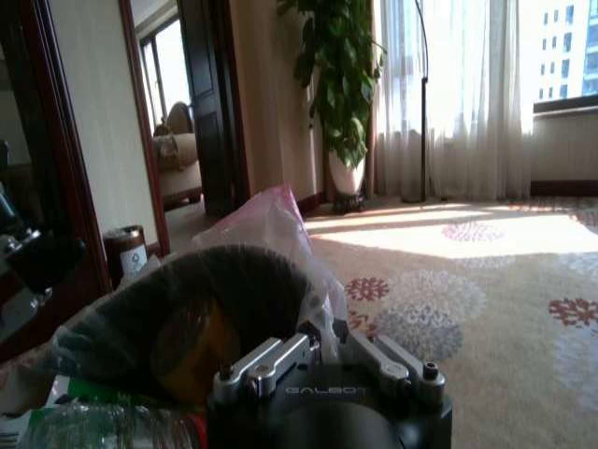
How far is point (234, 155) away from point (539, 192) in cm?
258.3

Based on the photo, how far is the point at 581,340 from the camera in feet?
3.158

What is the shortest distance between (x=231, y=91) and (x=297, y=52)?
2.159ft

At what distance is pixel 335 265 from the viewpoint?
1752mm

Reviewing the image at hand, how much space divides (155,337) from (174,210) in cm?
401.1

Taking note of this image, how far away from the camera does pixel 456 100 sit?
255.7 centimetres

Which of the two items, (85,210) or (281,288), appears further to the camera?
(85,210)

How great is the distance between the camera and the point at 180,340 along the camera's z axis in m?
0.207

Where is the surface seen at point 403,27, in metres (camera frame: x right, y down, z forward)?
(0.930, -1.384, 2.747)

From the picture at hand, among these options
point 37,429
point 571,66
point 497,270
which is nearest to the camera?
point 37,429

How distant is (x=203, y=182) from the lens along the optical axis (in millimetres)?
3399

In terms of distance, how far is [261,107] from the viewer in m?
2.724

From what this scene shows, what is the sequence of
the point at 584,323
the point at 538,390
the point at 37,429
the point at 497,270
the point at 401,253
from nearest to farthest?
the point at 37,429
the point at 538,390
the point at 584,323
the point at 497,270
the point at 401,253

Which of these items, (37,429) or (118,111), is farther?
(118,111)

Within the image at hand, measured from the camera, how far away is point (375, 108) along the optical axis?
117.82 inches

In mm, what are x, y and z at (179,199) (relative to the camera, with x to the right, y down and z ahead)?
(-1593, -307, 3997)

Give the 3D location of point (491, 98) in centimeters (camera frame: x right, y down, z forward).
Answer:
(149.7, -77.6, 236.1)

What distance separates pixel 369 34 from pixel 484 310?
1.952 metres

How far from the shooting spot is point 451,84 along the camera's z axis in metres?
2.559

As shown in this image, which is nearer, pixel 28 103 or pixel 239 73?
pixel 28 103

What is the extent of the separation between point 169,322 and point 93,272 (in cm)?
167.5

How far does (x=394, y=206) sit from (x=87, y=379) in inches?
107.46

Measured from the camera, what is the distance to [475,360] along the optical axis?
952 millimetres
